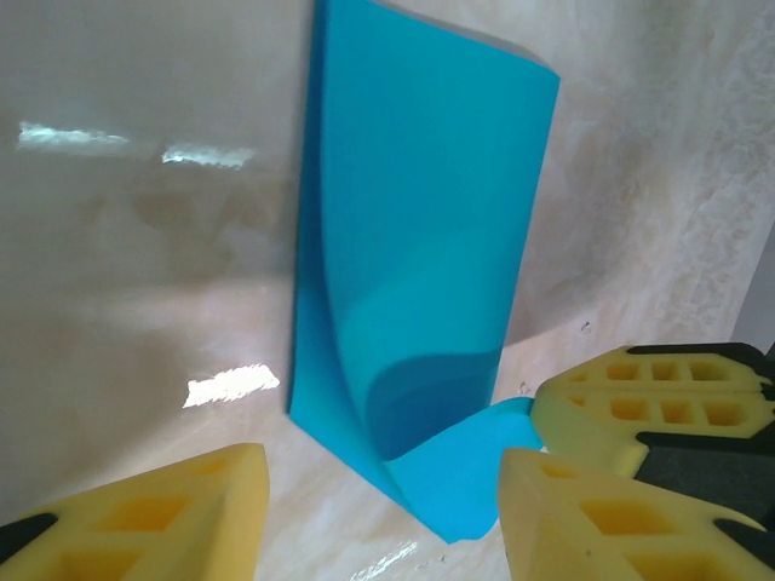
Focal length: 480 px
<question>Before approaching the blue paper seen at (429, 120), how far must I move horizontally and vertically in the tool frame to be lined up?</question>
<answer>0.011 m to the right, 0.059 m up</answer>
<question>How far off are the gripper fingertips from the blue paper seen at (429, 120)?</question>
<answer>Approximately 0.082 m</answer>
